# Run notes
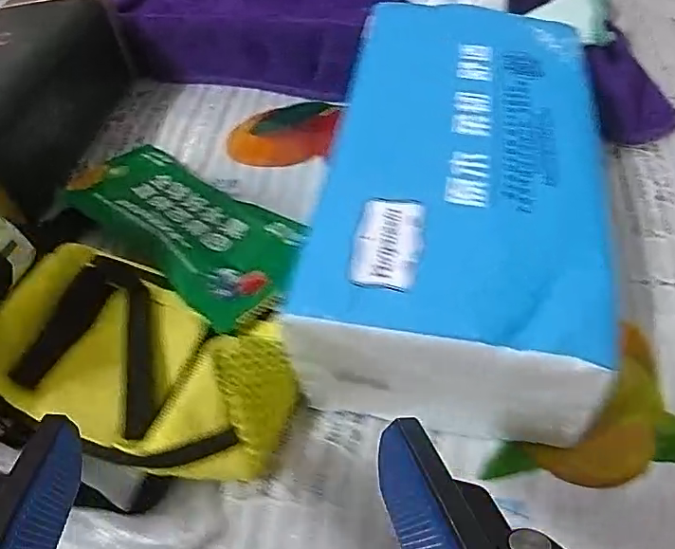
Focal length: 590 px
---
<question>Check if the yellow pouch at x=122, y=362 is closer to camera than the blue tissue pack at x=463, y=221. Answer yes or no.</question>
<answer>no</answer>
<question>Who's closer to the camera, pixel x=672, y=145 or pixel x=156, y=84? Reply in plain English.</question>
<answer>Out of pixel x=672, y=145 and pixel x=156, y=84, closest to the camera is pixel x=672, y=145.</answer>
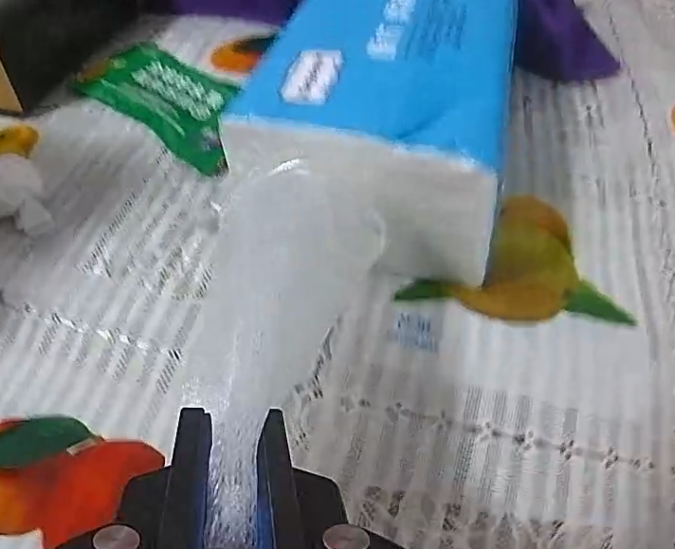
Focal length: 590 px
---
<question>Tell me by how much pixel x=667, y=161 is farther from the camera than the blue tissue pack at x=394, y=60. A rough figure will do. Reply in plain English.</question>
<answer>The camera's distance to pixel x=667, y=161 is greater than its distance to the blue tissue pack at x=394, y=60 by 0.06 meters.</answer>
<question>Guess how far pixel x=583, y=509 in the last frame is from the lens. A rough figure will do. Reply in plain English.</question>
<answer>Along the camera's viewing axis, pixel x=583, y=509 in the last frame is 0.15 meters out.</answer>
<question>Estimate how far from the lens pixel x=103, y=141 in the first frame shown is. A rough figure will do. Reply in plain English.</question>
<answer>The depth at pixel x=103, y=141 in the first frame shown is 0.28 meters.</answer>
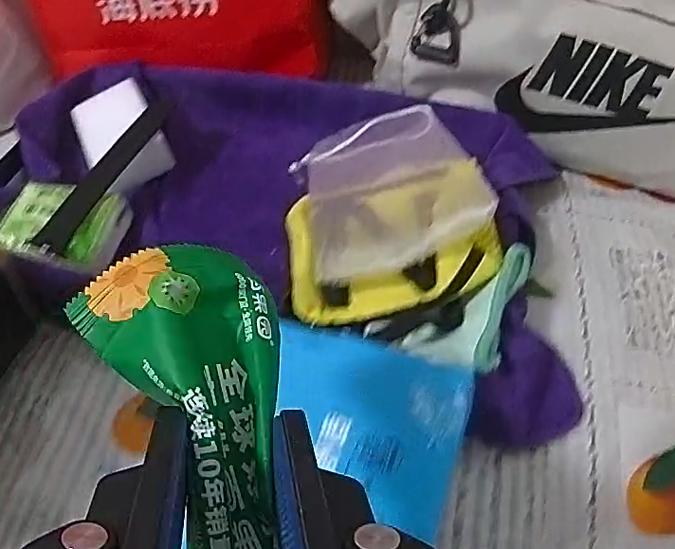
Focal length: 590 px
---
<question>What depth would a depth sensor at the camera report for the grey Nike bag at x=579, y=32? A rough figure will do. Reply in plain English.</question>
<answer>The grey Nike bag at x=579, y=32 appears at a camera distance of 0.32 meters.</answer>
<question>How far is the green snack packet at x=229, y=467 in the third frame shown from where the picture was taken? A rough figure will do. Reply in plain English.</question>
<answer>Along the camera's viewing axis, the green snack packet at x=229, y=467 in the third frame shown is 0.11 meters out.</answer>
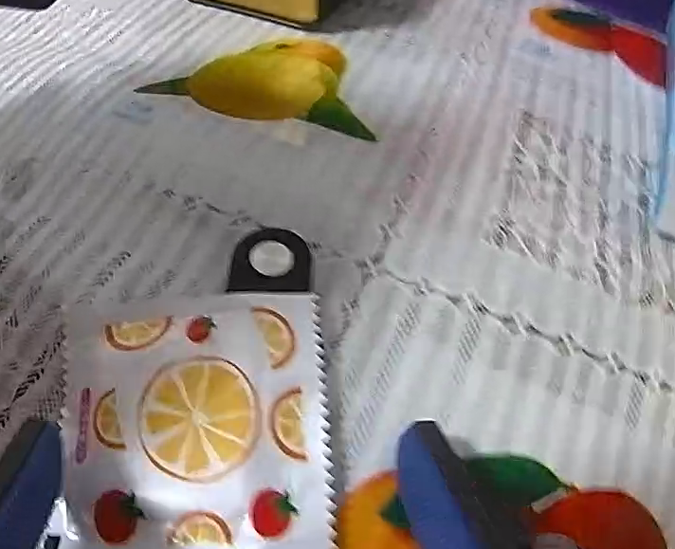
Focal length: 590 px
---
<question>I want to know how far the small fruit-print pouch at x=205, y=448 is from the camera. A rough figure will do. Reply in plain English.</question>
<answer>Seen from the camera, the small fruit-print pouch at x=205, y=448 lies at a depth of 0.12 meters.</answer>
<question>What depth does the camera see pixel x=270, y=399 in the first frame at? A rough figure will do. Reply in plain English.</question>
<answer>The depth of pixel x=270, y=399 in the first frame is 0.17 meters.</answer>
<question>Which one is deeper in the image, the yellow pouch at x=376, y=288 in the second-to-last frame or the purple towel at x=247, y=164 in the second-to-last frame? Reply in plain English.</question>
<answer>Seen from the camera, of the purple towel at x=247, y=164 in the second-to-last frame and the yellow pouch at x=376, y=288 in the second-to-last frame the further one is the purple towel.</answer>
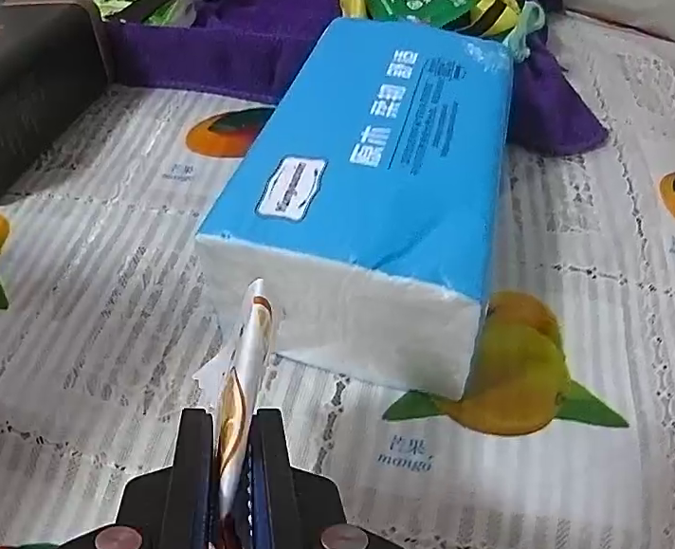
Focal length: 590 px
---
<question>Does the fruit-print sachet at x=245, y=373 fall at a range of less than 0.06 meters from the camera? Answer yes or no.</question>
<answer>no</answer>
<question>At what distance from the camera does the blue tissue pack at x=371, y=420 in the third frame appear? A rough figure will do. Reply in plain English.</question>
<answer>Along the camera's viewing axis, the blue tissue pack at x=371, y=420 in the third frame is 0.20 meters out.</answer>
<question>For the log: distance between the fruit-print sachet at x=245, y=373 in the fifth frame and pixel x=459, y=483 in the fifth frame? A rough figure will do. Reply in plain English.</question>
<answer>The vector from the fruit-print sachet at x=245, y=373 in the fifth frame to pixel x=459, y=483 in the fifth frame has a length of 0.09 meters.</answer>
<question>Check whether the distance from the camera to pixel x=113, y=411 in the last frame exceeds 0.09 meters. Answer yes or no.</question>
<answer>yes</answer>
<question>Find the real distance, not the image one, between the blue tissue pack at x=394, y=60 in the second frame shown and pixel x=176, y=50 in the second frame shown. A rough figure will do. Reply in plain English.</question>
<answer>Pixel x=176, y=50 in the second frame shown lies at a distance from the blue tissue pack at x=394, y=60 in the second frame shown of about 0.17 meters.</answer>
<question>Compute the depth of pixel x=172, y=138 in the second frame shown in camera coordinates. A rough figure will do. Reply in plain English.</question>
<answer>As far as I can tell, pixel x=172, y=138 in the second frame shown is 0.25 meters from the camera.</answer>
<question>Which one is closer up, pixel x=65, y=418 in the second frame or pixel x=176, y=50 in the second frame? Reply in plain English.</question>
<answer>Weighing pixel x=65, y=418 in the second frame against pixel x=176, y=50 in the second frame for camera distance, the nearer is pixel x=65, y=418 in the second frame.</answer>
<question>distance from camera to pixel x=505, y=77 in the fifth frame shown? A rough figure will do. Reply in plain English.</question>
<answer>The picture puts pixel x=505, y=77 in the fifth frame shown at a depth of 0.23 meters.</answer>
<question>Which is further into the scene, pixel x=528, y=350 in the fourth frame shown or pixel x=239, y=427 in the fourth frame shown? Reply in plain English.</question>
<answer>Comparing how far pixel x=528, y=350 in the fourth frame shown and pixel x=239, y=427 in the fourth frame shown are from the camera, the farther is pixel x=528, y=350 in the fourth frame shown.</answer>
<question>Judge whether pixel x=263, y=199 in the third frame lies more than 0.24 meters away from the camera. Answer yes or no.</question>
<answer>yes</answer>
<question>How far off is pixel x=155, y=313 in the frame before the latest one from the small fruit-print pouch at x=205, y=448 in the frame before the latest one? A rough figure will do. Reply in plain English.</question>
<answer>The small fruit-print pouch at x=205, y=448 in the frame before the latest one and pixel x=155, y=313 in the frame before the latest one sit about 0.04 meters from each other.</answer>
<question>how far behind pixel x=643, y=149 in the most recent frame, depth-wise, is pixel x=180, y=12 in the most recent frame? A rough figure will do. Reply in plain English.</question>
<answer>Along the viewing axis, pixel x=180, y=12 in the most recent frame lies beyond pixel x=643, y=149 in the most recent frame by 0.06 meters.</answer>
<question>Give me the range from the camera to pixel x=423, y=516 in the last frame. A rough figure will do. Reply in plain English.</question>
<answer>The depth of pixel x=423, y=516 in the last frame is 0.17 meters.</answer>
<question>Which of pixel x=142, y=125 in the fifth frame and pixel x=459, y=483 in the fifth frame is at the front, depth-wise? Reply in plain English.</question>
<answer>Between pixel x=459, y=483 in the fifth frame and pixel x=142, y=125 in the fifth frame, the nearer to the camera turns out to be pixel x=459, y=483 in the fifth frame.</answer>
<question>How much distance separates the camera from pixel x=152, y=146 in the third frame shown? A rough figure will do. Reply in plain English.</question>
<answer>The distance from the camera to pixel x=152, y=146 in the third frame shown is 0.35 meters.</answer>
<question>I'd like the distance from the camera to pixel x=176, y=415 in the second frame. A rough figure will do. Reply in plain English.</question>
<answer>From the lens, pixel x=176, y=415 in the second frame is about 0.17 meters away.</answer>
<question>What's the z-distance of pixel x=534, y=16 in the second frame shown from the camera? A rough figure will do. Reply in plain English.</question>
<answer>Pixel x=534, y=16 in the second frame shown has a depth from the camera of 0.27 meters.</answer>
